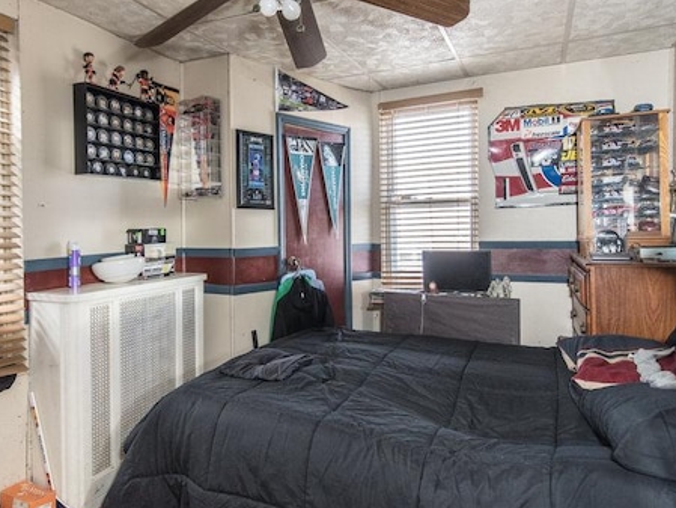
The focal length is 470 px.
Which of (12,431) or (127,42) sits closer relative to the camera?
(12,431)

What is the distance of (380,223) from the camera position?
14.2 feet

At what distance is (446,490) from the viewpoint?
1.47 metres

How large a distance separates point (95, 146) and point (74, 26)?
2.21ft

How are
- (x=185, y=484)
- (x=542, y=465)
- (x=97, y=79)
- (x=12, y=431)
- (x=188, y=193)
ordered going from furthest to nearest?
(x=188, y=193) > (x=97, y=79) > (x=12, y=431) > (x=185, y=484) > (x=542, y=465)

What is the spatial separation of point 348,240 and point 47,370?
2.55 meters

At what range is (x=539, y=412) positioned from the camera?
185 cm

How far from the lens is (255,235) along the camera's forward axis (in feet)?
11.0

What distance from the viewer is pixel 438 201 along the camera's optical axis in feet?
13.3

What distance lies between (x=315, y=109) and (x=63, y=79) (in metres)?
1.83

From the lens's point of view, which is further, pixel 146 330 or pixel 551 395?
pixel 146 330

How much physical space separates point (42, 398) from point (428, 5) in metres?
2.47

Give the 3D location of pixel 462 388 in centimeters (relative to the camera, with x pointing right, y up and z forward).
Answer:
(54, -58, 211)

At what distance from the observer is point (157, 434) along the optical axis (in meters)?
1.92

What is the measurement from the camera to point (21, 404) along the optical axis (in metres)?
2.27

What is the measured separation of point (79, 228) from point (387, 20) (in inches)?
83.1

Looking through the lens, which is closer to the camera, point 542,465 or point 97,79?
point 542,465

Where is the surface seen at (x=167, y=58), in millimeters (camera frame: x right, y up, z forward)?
(-1186, 1363, 3188)

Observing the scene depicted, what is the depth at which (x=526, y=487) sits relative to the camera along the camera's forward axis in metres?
1.42

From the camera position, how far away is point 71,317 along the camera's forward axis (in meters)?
2.15

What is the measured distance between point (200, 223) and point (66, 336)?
1.34 m

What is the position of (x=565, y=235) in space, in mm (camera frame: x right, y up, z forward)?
(1707, 141, 3668)

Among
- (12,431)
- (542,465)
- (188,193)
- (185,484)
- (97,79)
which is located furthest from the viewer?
(188,193)
